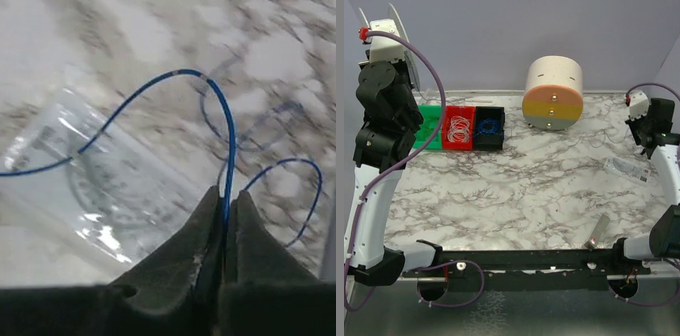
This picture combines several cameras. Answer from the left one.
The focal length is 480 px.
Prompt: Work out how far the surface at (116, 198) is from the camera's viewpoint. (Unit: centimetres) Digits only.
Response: 33.3

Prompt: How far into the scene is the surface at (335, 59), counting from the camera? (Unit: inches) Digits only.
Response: 14.7

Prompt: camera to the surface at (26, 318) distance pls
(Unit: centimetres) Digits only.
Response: 3.5

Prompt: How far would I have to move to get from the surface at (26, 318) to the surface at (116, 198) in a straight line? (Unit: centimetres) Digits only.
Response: 29.9

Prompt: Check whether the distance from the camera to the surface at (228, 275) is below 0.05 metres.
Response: No.

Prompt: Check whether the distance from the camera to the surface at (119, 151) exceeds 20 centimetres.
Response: Yes.

